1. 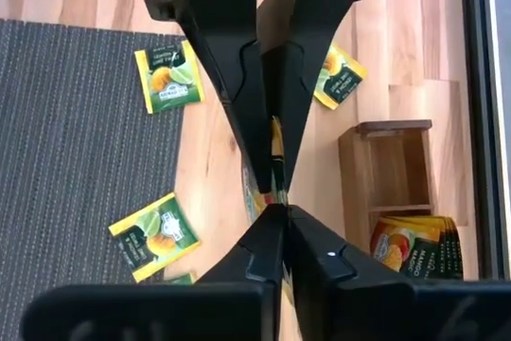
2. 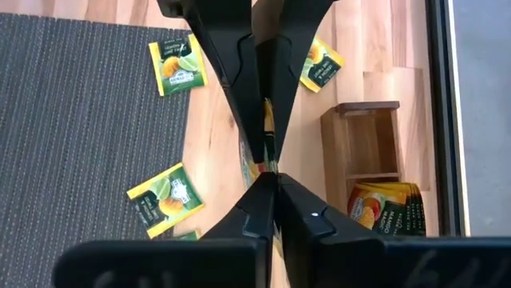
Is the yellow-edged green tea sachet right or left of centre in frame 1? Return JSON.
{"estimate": "left"}
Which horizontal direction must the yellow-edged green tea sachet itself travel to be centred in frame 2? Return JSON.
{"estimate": "right"}
